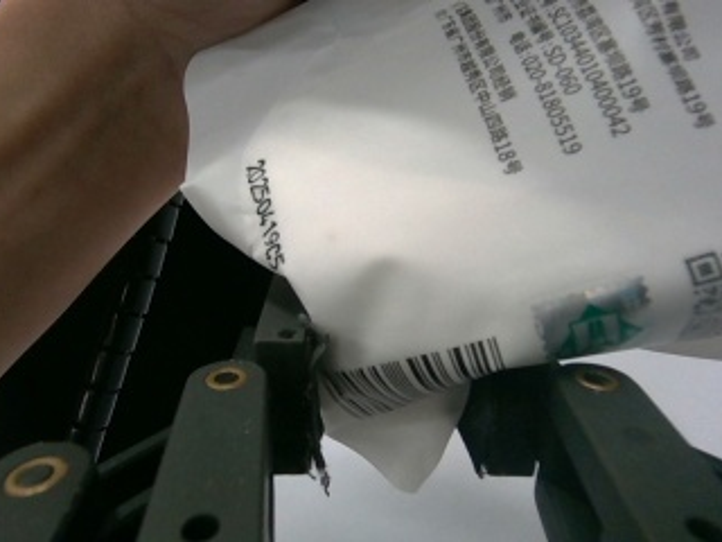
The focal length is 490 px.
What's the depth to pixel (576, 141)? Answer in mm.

71

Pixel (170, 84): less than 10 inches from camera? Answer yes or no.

yes

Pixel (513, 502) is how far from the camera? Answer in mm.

211

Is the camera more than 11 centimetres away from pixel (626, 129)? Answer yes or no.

no

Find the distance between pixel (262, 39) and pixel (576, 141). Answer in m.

0.077

